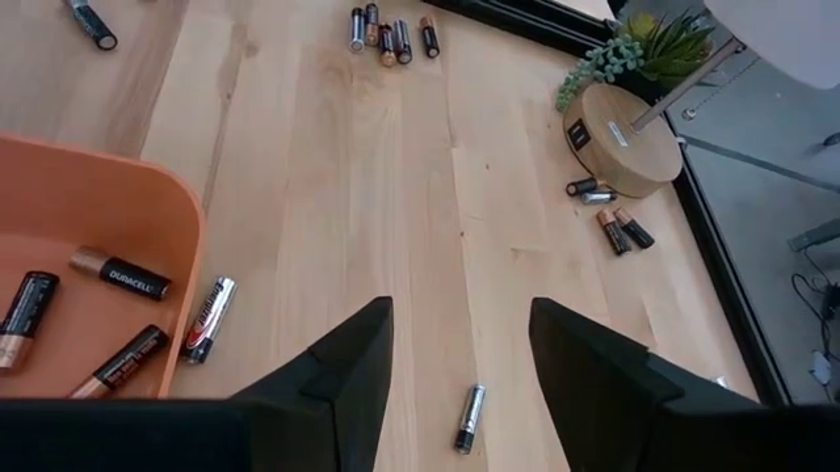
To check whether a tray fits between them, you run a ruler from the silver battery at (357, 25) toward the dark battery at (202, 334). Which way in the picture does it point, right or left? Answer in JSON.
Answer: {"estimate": "left"}
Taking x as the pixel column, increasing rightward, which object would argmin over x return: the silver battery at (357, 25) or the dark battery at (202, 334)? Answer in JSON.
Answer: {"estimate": "the dark battery"}
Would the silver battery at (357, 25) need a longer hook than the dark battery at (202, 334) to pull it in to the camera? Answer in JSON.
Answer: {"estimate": "yes"}
